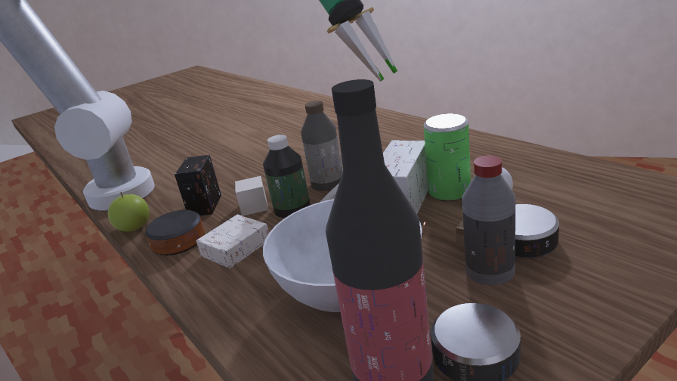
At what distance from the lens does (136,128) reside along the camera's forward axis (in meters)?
1.391

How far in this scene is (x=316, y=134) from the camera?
0.848 metres

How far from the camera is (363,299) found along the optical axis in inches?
15.97

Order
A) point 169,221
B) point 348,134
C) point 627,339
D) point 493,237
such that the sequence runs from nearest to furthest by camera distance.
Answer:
point 348,134
point 627,339
point 493,237
point 169,221

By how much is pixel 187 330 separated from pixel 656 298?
1.758 ft

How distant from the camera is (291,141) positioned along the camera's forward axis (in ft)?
3.710

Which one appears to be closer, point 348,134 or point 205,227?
point 348,134

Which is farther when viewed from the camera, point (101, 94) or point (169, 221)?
point (101, 94)

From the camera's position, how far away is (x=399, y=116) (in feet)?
3.848

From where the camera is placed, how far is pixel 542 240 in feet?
2.061

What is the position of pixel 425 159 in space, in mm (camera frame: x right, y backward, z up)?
(138, -814, 48)

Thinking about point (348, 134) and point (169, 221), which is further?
point (169, 221)

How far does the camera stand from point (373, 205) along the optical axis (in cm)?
38.0

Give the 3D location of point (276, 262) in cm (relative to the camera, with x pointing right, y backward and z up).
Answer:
(-7.6, -63.2, -8.8)

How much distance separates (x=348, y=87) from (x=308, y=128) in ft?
1.626

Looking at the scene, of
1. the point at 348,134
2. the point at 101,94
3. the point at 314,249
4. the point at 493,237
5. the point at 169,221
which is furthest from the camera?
the point at 101,94

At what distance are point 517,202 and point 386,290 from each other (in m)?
0.438

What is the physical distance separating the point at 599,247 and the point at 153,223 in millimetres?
638

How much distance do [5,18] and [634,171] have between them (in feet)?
3.343

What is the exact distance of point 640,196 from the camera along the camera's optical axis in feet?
2.397

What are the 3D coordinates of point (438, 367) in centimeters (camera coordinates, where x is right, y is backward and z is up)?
(9.8, -50.6, -17.3)

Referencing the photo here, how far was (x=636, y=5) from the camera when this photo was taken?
8.113ft

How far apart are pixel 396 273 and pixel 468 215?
22.1cm
